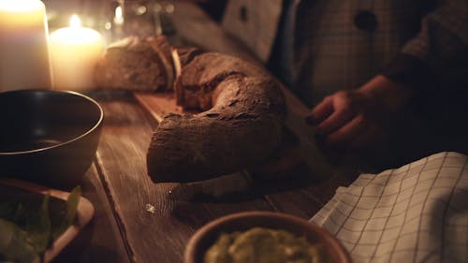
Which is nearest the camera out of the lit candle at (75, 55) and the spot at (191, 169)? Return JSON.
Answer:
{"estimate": "spot at (191, 169)"}
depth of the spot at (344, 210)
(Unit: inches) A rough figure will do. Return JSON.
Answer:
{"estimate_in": 39}
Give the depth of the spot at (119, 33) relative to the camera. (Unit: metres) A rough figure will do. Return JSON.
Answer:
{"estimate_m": 1.55}
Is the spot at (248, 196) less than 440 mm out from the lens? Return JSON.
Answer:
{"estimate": false}
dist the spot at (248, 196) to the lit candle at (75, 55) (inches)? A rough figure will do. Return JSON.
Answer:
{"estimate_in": 17}
